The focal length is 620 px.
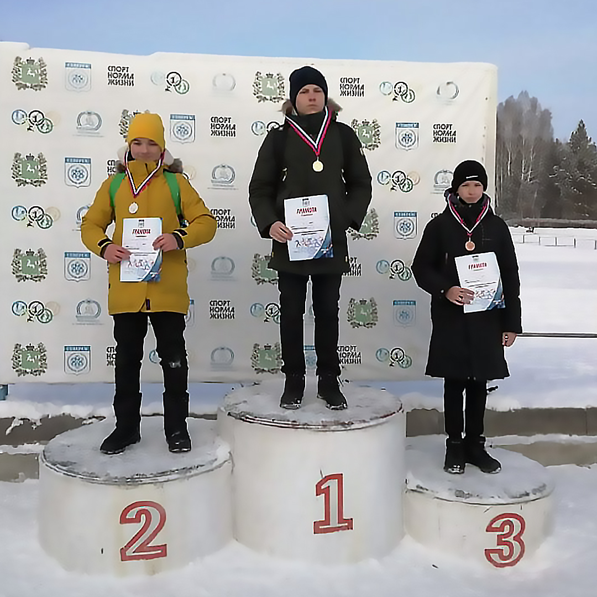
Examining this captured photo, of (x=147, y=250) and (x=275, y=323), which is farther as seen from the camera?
(x=275, y=323)

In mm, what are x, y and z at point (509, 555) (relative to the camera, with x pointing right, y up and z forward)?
(922, -1123, 2711)

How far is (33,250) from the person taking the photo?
3779 mm

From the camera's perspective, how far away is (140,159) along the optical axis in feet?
8.80

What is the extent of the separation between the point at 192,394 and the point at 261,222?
184cm

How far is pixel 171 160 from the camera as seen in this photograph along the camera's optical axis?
276 centimetres

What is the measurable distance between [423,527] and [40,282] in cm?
263

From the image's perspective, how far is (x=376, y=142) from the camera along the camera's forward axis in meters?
3.95

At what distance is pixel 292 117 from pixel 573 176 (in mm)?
31082

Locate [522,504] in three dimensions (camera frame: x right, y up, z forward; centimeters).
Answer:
(98, -90, 271)

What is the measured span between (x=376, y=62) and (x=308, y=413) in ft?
7.76

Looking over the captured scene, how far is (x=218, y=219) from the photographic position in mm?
3914

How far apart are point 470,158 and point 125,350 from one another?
99.3 inches

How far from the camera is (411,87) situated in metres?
3.95

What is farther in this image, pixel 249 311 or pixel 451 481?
pixel 249 311

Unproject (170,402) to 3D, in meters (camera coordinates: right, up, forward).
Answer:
(-0.58, -0.47, 2.80)

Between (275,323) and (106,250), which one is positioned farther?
(275,323)

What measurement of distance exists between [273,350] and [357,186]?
1.55 m

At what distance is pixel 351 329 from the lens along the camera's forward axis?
4.04m

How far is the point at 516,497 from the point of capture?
2719mm

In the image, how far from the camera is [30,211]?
377 centimetres
